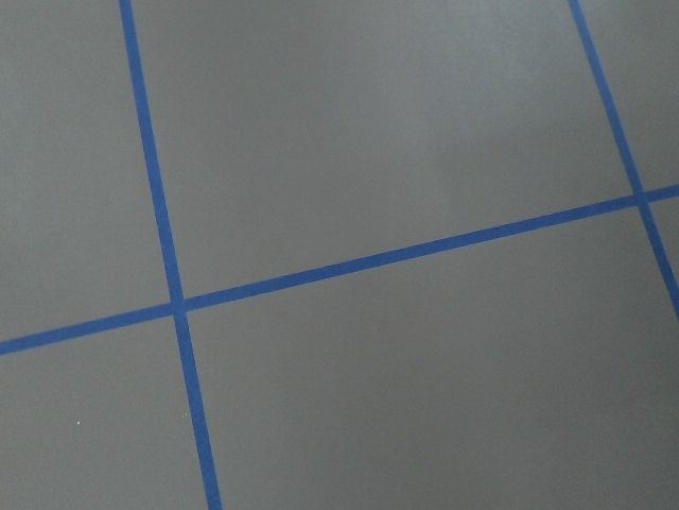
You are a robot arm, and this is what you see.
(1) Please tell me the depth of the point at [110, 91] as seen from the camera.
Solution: 16.5 in
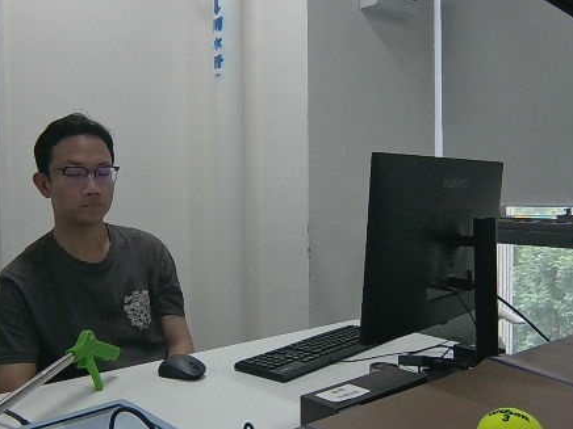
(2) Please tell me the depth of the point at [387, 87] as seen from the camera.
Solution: 106.0 in
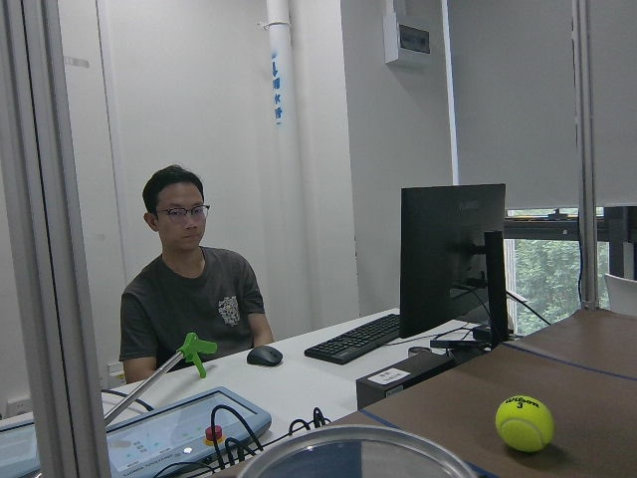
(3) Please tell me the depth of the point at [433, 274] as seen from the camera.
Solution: 40.9 in
